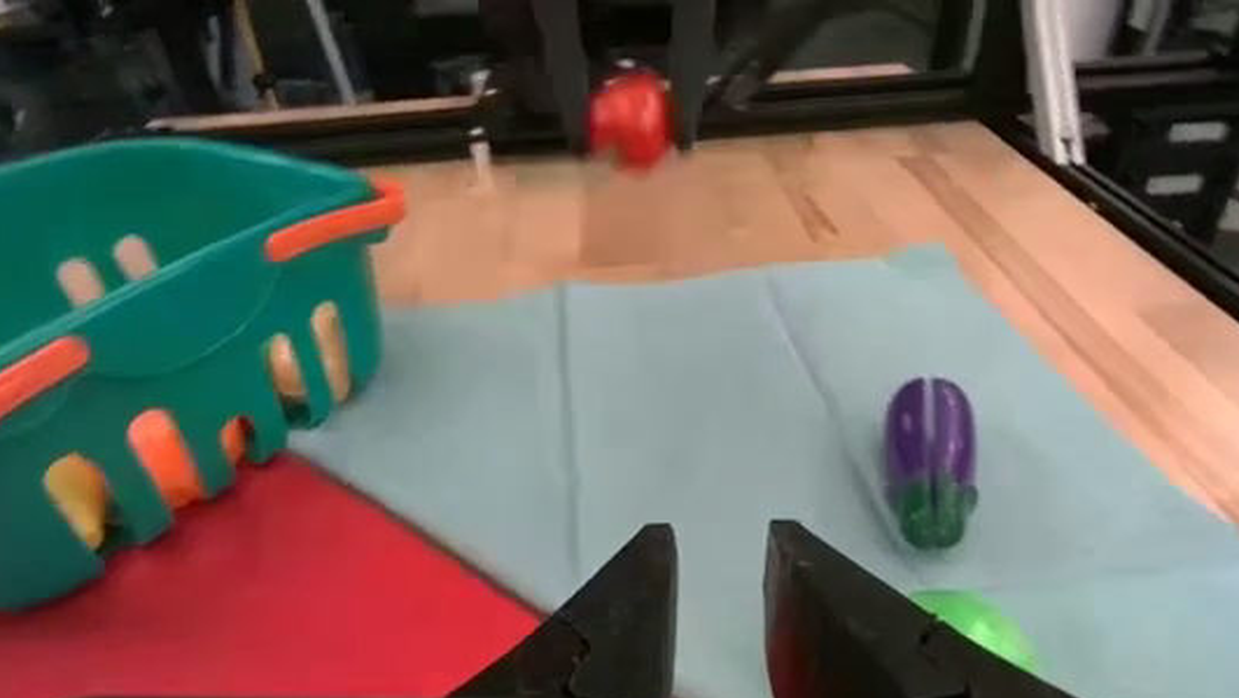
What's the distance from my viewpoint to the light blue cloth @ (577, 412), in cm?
33.1cm.

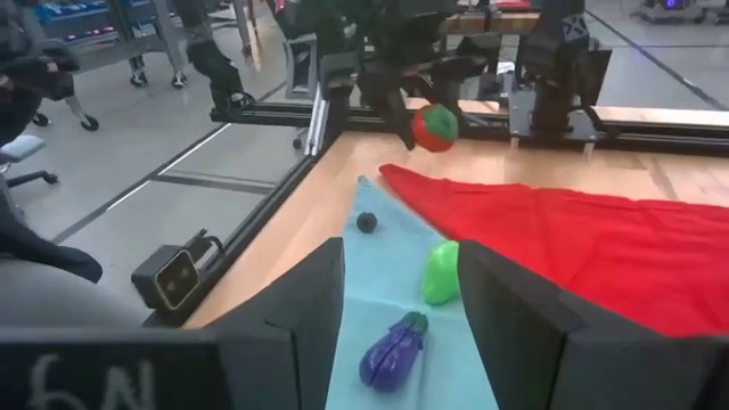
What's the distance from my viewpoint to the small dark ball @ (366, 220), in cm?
43.2cm.

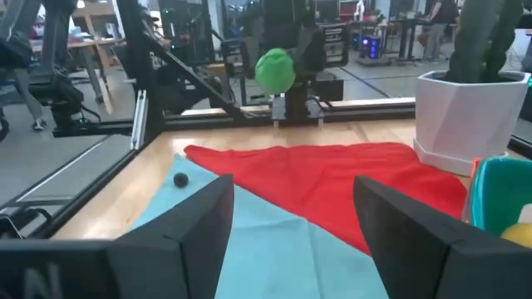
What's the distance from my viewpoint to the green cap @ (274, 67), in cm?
31.3cm.

